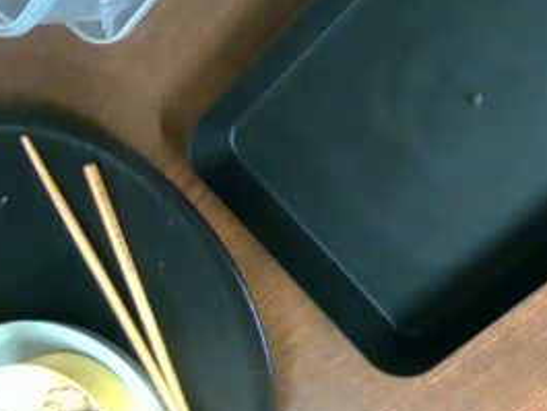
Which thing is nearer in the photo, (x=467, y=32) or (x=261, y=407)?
(x=467, y=32)

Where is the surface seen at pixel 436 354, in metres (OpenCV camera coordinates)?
(0.092, 0.083, 0.371)

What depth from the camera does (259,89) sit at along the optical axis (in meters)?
0.391

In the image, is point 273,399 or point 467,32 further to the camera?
point 273,399

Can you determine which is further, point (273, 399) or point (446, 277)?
point (273, 399)

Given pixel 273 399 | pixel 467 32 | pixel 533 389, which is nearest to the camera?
pixel 467 32

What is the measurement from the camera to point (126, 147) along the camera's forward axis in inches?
16.72

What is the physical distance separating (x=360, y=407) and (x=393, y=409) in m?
0.021

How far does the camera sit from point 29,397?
18.28 inches

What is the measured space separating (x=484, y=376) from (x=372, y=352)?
0.234 feet

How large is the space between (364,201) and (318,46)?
0.093 m

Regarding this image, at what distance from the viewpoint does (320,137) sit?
389 mm

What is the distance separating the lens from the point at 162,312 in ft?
1.462

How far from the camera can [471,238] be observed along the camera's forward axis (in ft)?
1.229

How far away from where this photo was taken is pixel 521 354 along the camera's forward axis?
38.2cm

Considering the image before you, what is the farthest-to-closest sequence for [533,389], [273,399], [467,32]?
[273,399] > [533,389] > [467,32]

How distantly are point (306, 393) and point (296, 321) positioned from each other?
5.0cm

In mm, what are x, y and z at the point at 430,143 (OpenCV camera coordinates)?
(88, -35, 370)

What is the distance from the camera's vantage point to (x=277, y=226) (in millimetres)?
401

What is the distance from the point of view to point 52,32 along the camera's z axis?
0.430m

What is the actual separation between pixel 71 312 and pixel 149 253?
7.8cm

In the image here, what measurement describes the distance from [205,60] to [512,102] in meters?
0.179

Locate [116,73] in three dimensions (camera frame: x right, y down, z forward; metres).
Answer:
(-0.096, -0.082, 0.422)
